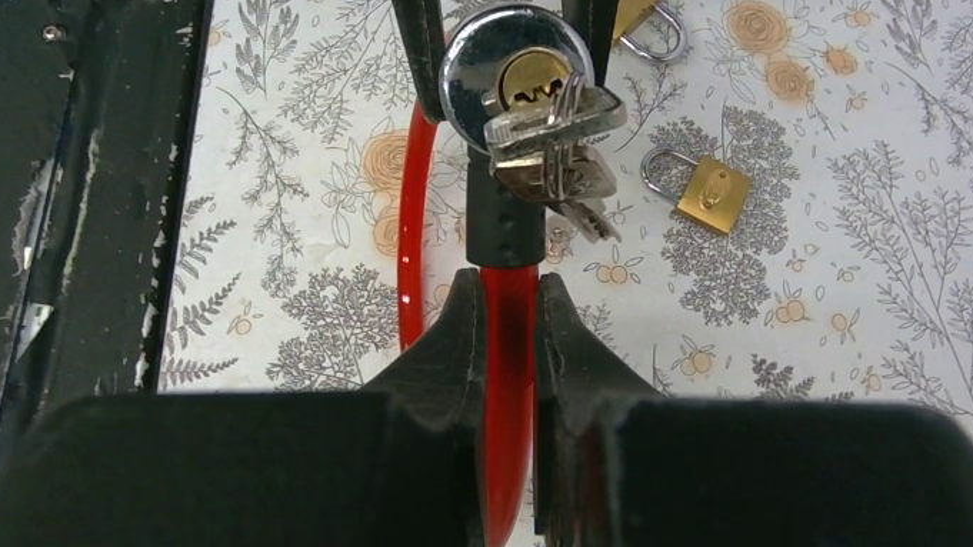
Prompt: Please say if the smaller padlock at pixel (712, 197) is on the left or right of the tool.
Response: right

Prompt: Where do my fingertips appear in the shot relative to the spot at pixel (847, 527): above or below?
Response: above

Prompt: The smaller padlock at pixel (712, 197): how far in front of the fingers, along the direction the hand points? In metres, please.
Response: 0.138 meters

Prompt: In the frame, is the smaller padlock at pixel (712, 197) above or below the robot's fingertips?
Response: above

